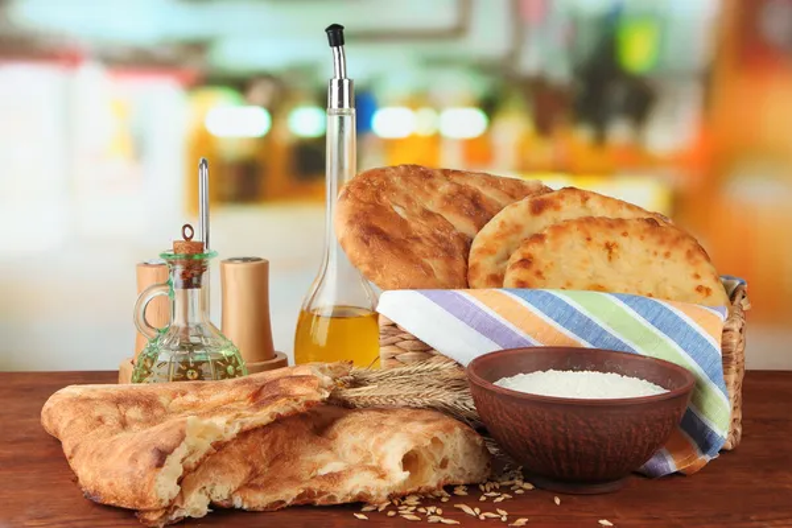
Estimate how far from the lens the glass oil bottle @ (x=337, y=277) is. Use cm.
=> Close to 127.1 cm.
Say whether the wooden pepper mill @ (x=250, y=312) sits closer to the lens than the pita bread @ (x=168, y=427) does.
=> No
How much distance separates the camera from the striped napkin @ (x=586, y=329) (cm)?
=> Maybe 110.1 cm.
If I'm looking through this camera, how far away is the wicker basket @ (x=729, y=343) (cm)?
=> That's 110.0 cm.
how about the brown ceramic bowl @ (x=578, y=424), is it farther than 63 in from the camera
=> No
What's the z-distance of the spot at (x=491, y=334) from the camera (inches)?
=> It's about 43.8 in away.
